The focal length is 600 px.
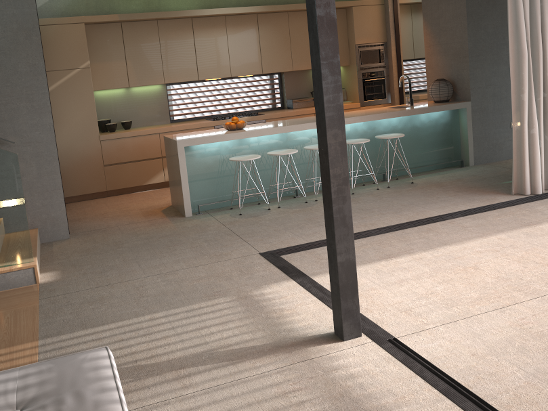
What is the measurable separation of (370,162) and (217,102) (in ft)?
11.1

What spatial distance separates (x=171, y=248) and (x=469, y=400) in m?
3.49

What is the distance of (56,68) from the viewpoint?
8068mm

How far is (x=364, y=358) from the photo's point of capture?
3.38m

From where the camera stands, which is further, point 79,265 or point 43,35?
point 43,35

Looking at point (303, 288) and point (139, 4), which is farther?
point (139, 4)

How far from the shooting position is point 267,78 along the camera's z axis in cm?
998

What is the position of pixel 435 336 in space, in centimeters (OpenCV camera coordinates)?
(94, 76, 360)

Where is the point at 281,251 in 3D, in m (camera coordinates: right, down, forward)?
(0.07, 0.41, 5.40)

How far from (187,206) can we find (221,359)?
143 inches

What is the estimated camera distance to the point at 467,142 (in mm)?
8273

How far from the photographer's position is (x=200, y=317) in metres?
4.14

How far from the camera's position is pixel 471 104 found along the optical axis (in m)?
8.16

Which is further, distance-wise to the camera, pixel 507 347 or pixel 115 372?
pixel 507 347

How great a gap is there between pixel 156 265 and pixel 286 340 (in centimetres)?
202

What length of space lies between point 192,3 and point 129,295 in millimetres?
5897

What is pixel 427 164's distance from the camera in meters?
8.15

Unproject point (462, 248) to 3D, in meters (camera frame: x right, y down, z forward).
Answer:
(1.58, 0.35, 5.06)

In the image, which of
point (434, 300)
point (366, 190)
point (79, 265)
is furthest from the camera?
point (366, 190)

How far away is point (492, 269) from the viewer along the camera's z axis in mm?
4526

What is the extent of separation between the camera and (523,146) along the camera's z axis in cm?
636

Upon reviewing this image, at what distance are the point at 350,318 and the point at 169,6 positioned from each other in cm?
692

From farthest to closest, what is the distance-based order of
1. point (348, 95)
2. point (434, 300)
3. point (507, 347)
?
point (348, 95) > point (434, 300) > point (507, 347)
